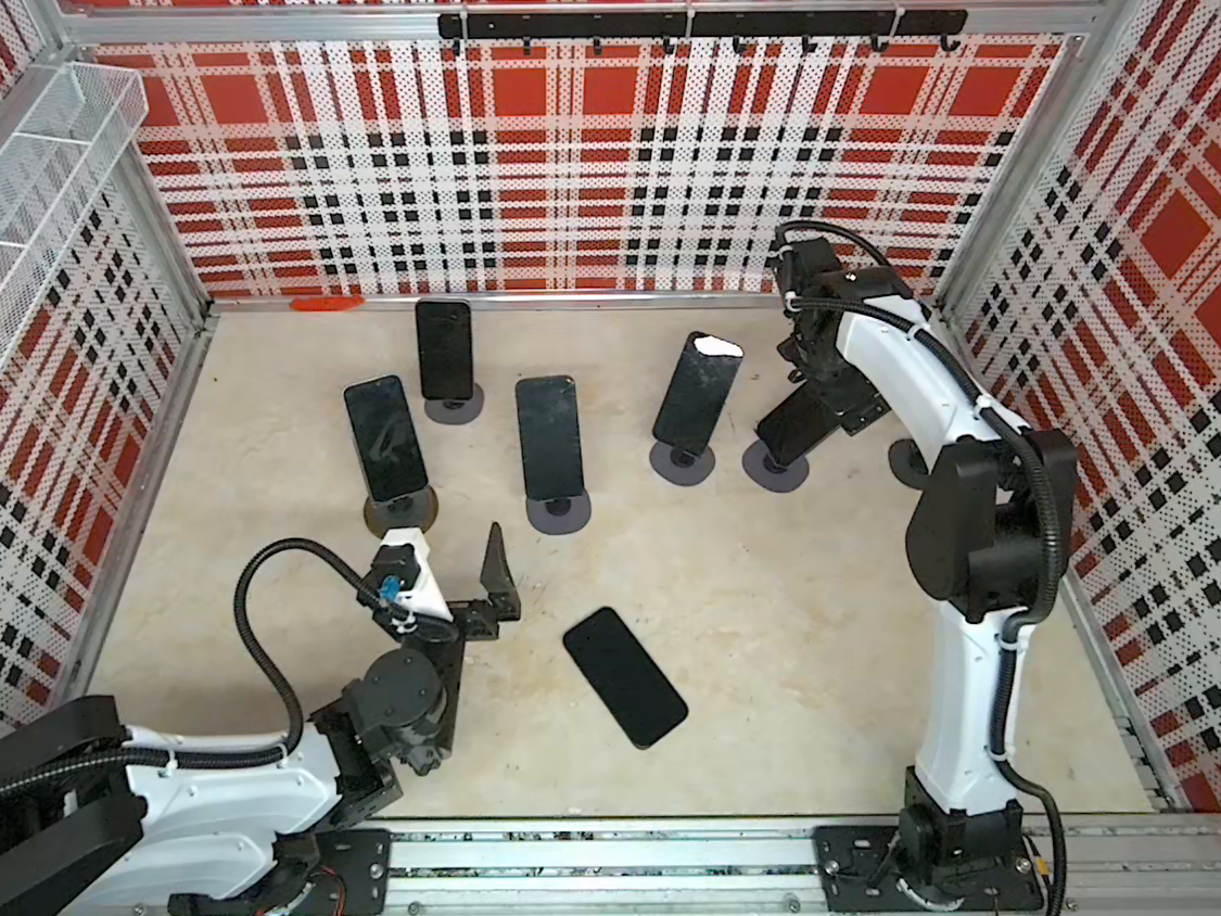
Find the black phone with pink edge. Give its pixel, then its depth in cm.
(703, 379), 97.0 cm
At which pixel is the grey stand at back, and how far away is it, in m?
(452, 410), 1.105 m
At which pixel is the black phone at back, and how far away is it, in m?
(445, 330), 1.011 m
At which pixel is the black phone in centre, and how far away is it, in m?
(550, 445), 0.938 m
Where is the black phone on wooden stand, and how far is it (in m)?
(382, 417), 0.918 m
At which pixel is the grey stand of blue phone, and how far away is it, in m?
(764, 471), 1.034 m
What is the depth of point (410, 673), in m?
0.595
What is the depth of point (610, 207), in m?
1.167
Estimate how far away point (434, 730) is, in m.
0.615
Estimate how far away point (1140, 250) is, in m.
0.883
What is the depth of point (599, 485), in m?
1.024
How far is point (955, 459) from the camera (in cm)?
54.9
